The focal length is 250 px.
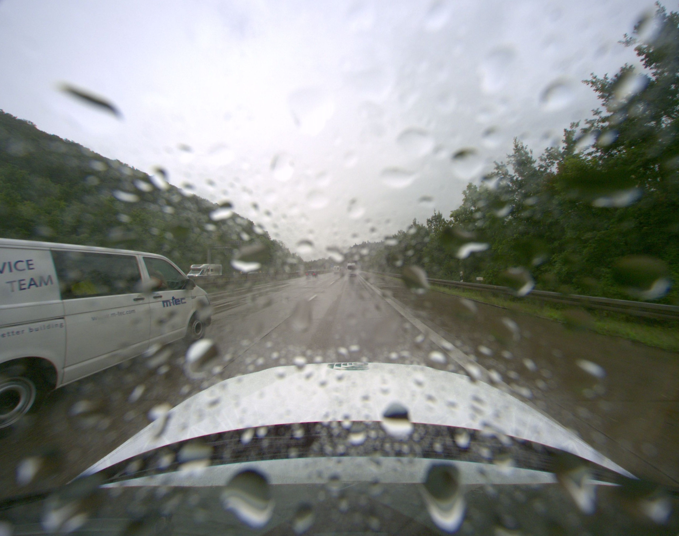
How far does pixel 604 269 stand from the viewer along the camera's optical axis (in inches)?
375

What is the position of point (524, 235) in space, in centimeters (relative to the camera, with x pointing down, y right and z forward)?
(-203, 1184, 1668)

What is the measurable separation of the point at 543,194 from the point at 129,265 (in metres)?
17.1

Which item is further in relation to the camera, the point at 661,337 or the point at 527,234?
the point at 527,234

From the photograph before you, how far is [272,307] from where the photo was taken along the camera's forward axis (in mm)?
10244

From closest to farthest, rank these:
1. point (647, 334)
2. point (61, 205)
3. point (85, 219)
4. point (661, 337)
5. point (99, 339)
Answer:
point (99, 339)
point (661, 337)
point (647, 334)
point (61, 205)
point (85, 219)

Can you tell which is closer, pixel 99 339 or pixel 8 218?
pixel 99 339

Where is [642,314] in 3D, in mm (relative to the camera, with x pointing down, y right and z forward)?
(1001, 6296, 5354)

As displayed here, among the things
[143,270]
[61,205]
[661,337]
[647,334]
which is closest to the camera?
[143,270]

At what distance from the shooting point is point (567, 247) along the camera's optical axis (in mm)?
13583

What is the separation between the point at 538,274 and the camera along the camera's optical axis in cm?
1401

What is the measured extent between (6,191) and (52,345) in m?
51.9

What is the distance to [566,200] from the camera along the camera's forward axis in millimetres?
11526

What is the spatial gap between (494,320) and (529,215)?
1107 centimetres

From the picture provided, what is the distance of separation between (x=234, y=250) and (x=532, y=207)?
60.5m

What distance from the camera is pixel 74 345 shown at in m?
2.90

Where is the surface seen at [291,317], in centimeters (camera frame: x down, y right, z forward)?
(161, -166, 808)

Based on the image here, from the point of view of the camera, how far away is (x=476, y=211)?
20966mm

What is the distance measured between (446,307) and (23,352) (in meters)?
10.00

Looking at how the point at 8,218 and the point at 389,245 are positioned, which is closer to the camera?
the point at 8,218

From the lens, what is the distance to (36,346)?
8.41ft

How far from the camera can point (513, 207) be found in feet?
57.1

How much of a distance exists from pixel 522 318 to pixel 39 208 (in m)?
53.9
